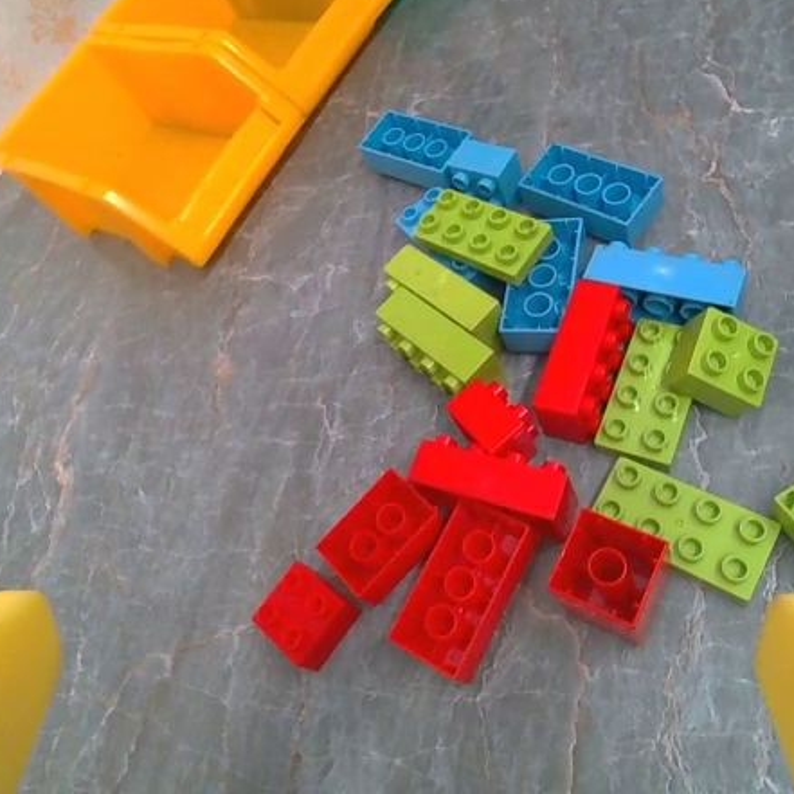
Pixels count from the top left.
(1) Would cropping away the left half of this picture keep the blue lego located at column 618, row 198 in view?
Solution: Yes
(2) Which half of the photo would you search to find the studs-up lime brick located at column 719, row 541, left or right?
Solution: Right
(3) From the viewpoint of someone looking back toward the camera, is the red lego located at column 479, row 560 left of the studs-up lime brick located at column 719, row 541?
Solution: No
(4) Seen from in front of a backlit sign showing this photo, does the red lego located at column 479, row 560 appear to the left or right of the blue lego located at column 618, row 198?
Solution: Left
